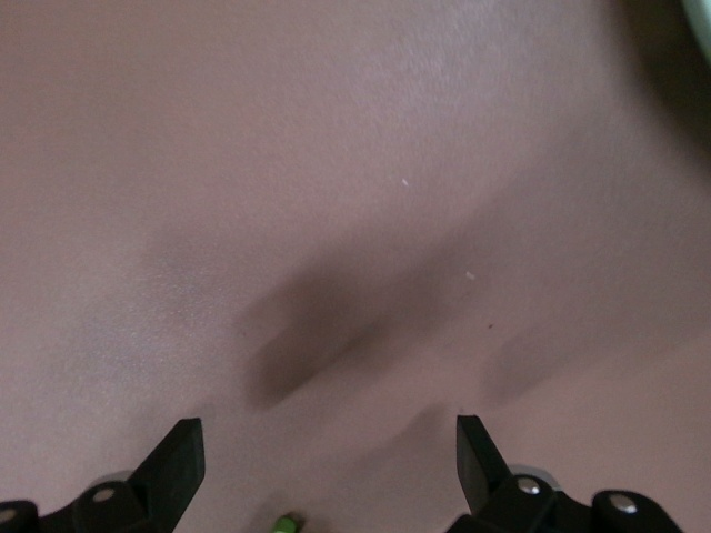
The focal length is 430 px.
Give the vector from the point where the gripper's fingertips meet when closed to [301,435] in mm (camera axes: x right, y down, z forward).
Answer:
(-12, 8, 10)

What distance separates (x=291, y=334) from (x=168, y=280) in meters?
0.05

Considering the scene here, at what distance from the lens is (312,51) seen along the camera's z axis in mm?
147

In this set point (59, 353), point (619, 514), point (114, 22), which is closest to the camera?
point (619, 514)

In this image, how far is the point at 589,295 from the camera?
0.16 meters

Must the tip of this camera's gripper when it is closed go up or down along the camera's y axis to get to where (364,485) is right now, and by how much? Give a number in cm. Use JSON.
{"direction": "down", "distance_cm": 3.1}

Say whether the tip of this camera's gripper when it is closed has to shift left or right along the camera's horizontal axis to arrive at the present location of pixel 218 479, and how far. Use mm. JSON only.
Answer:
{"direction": "left", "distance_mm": 48}

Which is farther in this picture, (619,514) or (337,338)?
(337,338)

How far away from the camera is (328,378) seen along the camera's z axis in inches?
6.65

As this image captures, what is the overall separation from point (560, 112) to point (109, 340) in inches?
7.42

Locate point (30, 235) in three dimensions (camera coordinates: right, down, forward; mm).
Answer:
(-123, -12, 160)

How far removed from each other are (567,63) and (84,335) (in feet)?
0.67

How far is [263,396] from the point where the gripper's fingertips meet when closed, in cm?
2.9

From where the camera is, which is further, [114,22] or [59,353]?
[59,353]

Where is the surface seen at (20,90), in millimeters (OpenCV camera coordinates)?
(-120, -63, 151)

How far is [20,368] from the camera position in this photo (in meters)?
0.17

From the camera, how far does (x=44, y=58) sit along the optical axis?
14.9 centimetres

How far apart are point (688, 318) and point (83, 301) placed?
23.2 cm

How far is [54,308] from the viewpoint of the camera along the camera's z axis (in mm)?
166

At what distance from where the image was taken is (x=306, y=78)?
0.15 m

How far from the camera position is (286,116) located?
0.15 meters

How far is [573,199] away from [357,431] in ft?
0.40

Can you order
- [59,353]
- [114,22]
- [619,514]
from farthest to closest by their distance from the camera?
[59,353], [114,22], [619,514]

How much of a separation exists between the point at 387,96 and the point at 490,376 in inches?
4.42

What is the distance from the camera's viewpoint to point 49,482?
0.590ft

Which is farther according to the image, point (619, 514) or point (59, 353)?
point (59, 353)

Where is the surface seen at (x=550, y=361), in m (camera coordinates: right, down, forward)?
(0.075, 0.036, 0.166)
